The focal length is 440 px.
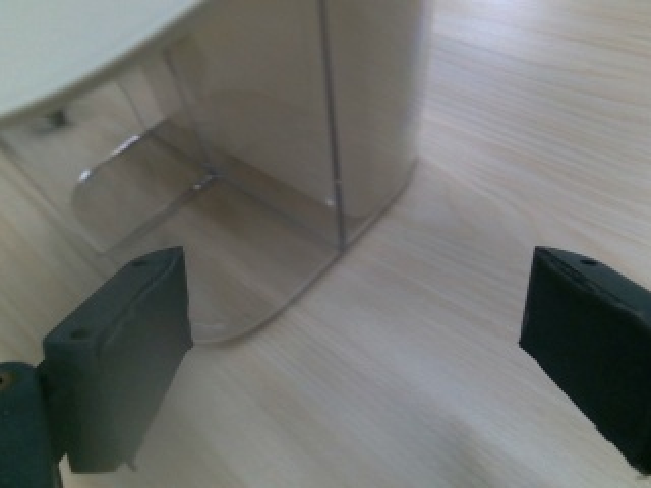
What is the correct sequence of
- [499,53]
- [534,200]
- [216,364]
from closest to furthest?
[216,364] < [534,200] < [499,53]

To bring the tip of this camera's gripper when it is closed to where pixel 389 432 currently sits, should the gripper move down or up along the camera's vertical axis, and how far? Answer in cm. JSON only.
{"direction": "down", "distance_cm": 5.5}

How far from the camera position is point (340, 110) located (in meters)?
0.151

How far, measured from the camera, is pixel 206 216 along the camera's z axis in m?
0.213

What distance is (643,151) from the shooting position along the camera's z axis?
210 mm

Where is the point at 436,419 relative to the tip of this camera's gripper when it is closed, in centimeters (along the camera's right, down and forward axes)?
(3.0, 5.1, 3.2)

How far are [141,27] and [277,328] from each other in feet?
0.388

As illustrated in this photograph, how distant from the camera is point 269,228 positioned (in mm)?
204

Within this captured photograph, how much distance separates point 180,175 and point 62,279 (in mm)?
76

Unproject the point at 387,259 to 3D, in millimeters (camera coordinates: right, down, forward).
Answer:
(26, 6, 186)

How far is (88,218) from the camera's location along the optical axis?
22.1 centimetres

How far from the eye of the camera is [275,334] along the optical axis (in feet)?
0.558

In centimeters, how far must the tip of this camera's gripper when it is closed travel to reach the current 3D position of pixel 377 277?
7.1

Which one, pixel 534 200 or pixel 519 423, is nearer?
pixel 519 423

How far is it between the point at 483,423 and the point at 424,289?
53 millimetres

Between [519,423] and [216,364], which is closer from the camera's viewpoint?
[519,423]

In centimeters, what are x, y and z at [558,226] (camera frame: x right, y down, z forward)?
(9.8, -0.7, 18.8)

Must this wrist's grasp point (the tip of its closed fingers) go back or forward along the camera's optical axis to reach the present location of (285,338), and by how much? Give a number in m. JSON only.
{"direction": "forward", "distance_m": 0.056}

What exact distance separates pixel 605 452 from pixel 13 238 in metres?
0.264

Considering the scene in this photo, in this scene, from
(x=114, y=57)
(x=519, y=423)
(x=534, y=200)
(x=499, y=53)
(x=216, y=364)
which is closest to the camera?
(x=114, y=57)

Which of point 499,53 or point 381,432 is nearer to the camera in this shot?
point 381,432

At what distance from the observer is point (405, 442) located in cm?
14.2

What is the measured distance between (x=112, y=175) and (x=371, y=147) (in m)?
0.153

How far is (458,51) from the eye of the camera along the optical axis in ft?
0.921

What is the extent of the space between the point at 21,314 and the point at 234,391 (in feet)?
0.351

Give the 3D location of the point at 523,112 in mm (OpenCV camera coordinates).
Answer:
(105, -70, 237)

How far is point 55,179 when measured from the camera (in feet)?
0.800
